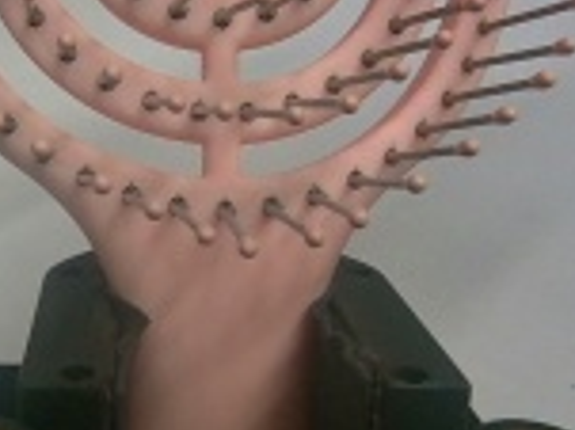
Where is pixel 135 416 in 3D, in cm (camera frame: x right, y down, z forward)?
(-1.7, 2.2, 8.9)

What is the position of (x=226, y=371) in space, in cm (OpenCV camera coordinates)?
(-0.7, 1.7, 8.9)

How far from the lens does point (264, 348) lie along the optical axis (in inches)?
3.54

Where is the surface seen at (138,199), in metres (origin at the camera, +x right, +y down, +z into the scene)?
(-0.015, -0.002, 0.085)

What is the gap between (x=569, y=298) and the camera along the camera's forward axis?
0.26m

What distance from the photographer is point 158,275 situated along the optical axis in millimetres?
87

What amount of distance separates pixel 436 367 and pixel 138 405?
0.104 feet

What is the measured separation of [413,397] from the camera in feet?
0.25

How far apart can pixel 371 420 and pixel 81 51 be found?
4.5cm

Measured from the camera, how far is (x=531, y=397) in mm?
230

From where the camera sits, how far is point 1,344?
20.6 cm

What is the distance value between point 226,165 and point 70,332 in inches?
0.93

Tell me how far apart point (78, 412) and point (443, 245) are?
0.21 metres

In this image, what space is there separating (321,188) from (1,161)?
197mm

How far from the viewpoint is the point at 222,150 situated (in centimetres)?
8.6

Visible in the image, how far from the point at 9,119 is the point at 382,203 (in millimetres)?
206

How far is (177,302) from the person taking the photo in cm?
8.8

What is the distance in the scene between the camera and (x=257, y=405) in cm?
9.0
